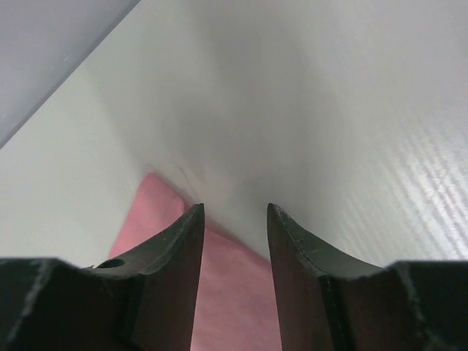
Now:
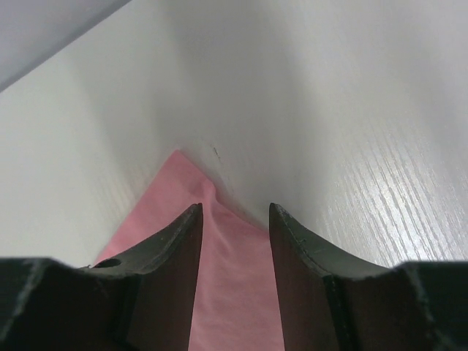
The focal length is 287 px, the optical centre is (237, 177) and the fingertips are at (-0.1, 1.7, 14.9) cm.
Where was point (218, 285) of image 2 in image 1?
[201, 294]
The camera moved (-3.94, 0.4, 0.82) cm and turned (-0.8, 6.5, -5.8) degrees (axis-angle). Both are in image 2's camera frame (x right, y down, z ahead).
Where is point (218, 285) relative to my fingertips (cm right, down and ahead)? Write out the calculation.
Same point in image 1: (201, 294)
Lens distortion: small
With the camera's turn undone = (201, 294) rotated by (0.8, -6.5, 5.8) degrees = (156, 286)
Shift in x = 156 - 218 = -62 px
Pixels from centre = 156 - 237 = -81 px
Depth = (focal length * move right - pixels from centre * move ahead) / shift = (287 * (-3.94) - (-81) * 0.82) / (-62) = (-1130.78 - (-66.42)) / (-62) = -1064.36 / (-62) = 17.2 cm
Right of the camera = (x - centre x) * depth / focal length = (218 - 237) * 17.2 / 287 = -1.1 cm
Down from the camera = (y - centre y) * depth / focal length = (285 - 177) * 17.2 / 287 = 6.5 cm
Offset = (right, down, depth) - fingertips = (-1.1, 6.5, 17.2) - (-0.1, 1.7, 14.9) = (-1.0, 4.8, 2.3) cm
Is that point where the fingertips would close? no
